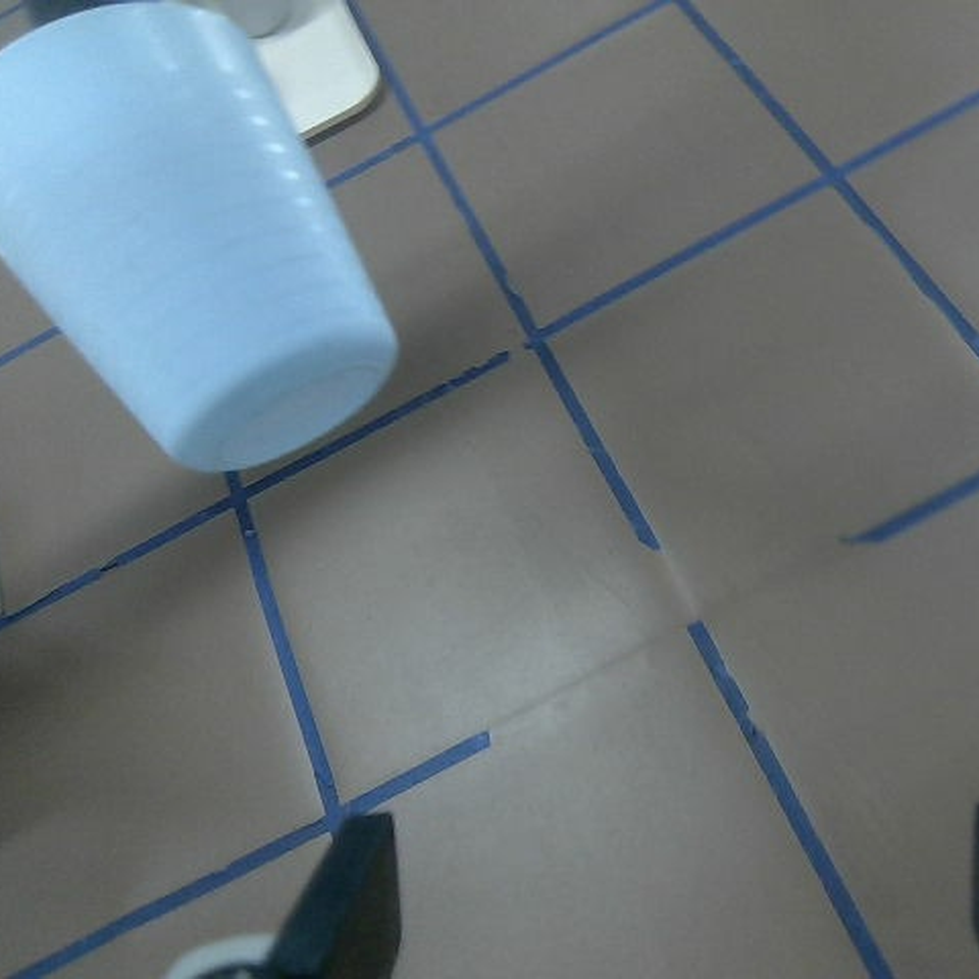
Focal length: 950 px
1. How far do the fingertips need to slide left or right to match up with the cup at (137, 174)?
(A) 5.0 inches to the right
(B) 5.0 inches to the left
(B)
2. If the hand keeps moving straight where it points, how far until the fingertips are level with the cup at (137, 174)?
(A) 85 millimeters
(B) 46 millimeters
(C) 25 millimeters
(A)
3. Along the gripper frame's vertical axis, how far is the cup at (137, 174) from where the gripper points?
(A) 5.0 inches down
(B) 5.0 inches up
(B)
